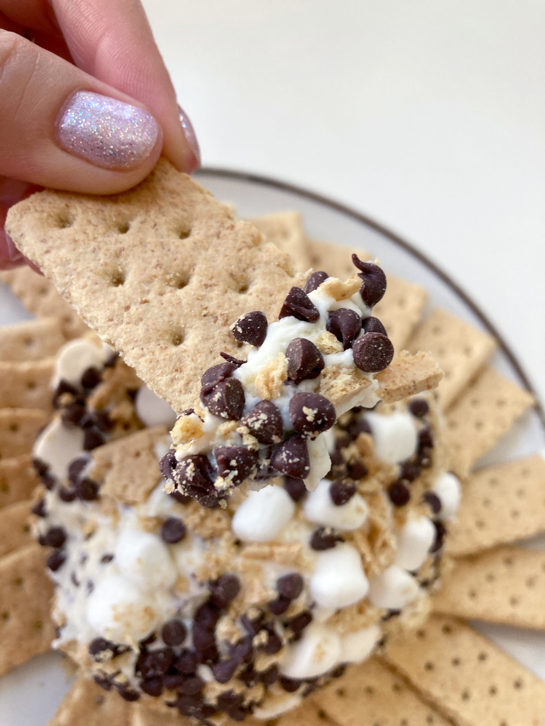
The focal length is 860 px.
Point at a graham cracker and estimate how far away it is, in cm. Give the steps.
Location: (156, 272)
Edges: (12, 207), (274, 318)
Apparent span = √((274 − 12)² + (318 − 207)²) = 285 px
Physical span ≈ 4.8 cm
Depth = focal length × physical span / apparent span = 860 × 4.8 / 285 = 14.5 cm
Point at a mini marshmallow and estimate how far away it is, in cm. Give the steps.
Location: (59, 447)
Edges: (53, 475), (61, 421)
Apparent span = √((61 − 53)² + (475 − 421)²) = 55 px
Physical span ≈ 1.2 cm
Depth = focal length × physical span / apparent span = 860 × 1.2 / 55 = 18.8 cm
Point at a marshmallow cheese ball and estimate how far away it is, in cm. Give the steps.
Location: (248, 513)
Edges: (84, 666), (389, 361)
Apparent span = √((389 − 84)² + (666 − 361)²) = 431 px
Physical span ≈ 8.6 cm
Depth = focal length × physical span / apparent span = 860 × 8.6 / 431 = 17.2 cm
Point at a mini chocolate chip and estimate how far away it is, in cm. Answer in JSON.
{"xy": [370, 281], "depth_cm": 13.3}
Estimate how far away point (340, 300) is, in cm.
13.3
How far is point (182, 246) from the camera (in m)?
0.15
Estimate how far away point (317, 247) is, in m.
0.23
